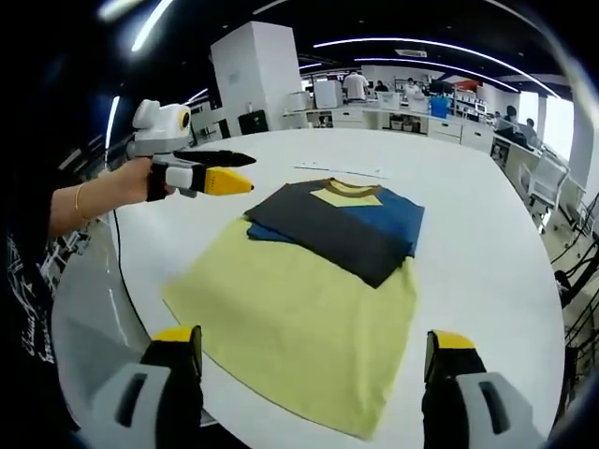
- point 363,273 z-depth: 0.256 m
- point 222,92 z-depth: 2.467 m
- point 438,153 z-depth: 0.565 m
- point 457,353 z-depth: 0.062 m
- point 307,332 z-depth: 0.211 m
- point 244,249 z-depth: 0.330 m
